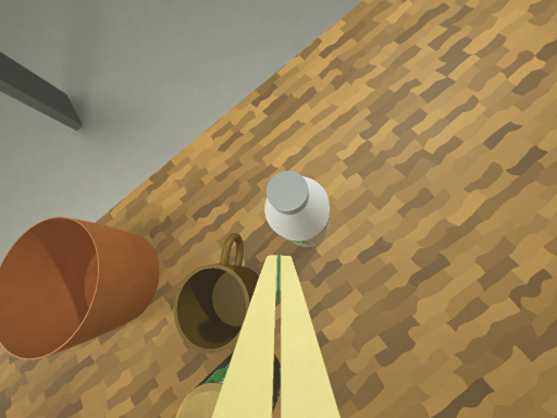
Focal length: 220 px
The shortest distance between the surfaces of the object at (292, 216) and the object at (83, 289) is 197 mm.
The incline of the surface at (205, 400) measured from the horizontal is 0°.
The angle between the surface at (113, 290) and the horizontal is 88°.
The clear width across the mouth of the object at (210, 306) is 80 mm.
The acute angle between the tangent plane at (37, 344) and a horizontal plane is 88°.
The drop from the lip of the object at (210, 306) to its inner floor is 72 mm.
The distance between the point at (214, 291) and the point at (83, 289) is 230 mm.
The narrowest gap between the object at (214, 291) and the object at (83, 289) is 77 mm.
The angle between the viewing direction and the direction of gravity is 18°.
